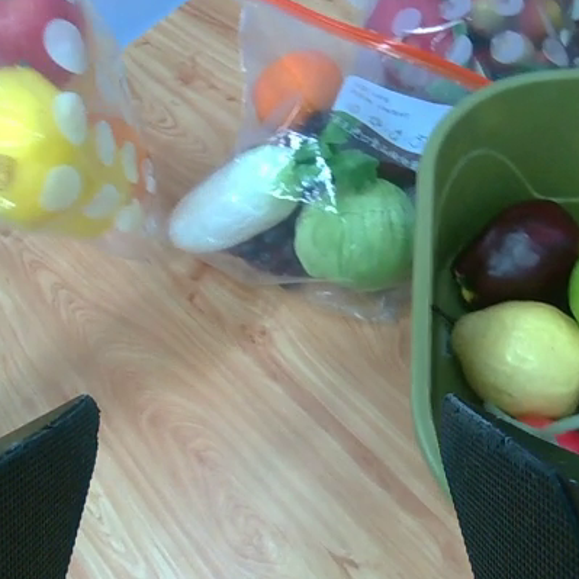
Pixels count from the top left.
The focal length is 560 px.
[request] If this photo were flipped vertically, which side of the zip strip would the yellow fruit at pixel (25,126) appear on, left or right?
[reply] left
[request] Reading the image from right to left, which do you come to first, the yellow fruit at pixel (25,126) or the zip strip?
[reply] the zip strip
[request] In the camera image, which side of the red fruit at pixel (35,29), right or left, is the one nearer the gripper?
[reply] right
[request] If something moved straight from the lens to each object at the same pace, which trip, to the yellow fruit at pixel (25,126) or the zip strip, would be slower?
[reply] the zip strip
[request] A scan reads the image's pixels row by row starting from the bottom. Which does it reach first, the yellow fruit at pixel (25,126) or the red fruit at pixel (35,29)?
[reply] the yellow fruit
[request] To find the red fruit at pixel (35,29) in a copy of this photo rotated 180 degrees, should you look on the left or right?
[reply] right
